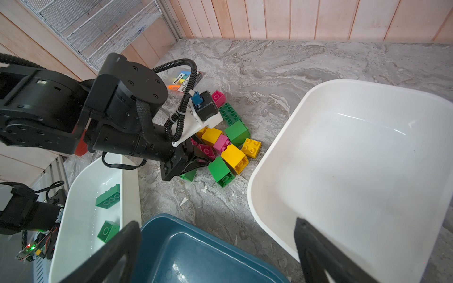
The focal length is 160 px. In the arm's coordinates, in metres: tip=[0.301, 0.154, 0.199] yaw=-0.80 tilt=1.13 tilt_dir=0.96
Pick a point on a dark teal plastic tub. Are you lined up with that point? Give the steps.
Dark teal plastic tub: pixel (183, 255)
Going straight down, the gripper lands at: (262, 246)
Offset right in the image ≈ -0.134 m
Offset up in the image ≈ -0.007 m
Image right, in the arm's axes = (cos(yaw), sin(yaw)) = (cos(-0.80), sin(-0.80)) = (0.697, -0.717)
Image up, in the arm's axes = (-sin(yaw), cos(yaw)) = (0.717, 0.697)
Move = offset right × image right + offset up × image up = -0.134 × (0.697, -0.717) + (-0.007) × (0.717, 0.697) = (-0.098, 0.091) m
New position = tip + move = (0.301, 0.154) + (-0.098, 0.091) = (0.203, 0.245) m
Distance to move = √((-0.098)² + 0.091²) = 0.134 m
Lined up (within 0.02 m)? 0.134 ≥ 0.02, so no
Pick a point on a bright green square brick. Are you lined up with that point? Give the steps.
Bright green square brick: pixel (220, 172)
Going straight down, the gripper lands at: (262, 246)
Offset right in the image ≈ -0.050 m
Offset up in the image ≈ 0.107 m
Image right, in the arm's axes = (cos(yaw), sin(yaw)) = (cos(-0.80), sin(-0.80)) = (0.697, -0.717)
Image up, in the arm's axes = (-sin(yaw), cos(yaw)) = (0.717, 0.697)
Move = offset right × image right + offset up × image up = -0.050 × (0.697, -0.717) + 0.107 × (0.717, 0.697) = (0.042, 0.110) m
New position = tip + move = (0.301, 0.154) + (0.042, 0.110) = (0.343, 0.264) m
Distance to move = √(0.042² + 0.110²) = 0.118 m
Lined up (within 0.02 m)? 0.118 ≥ 0.02, so no
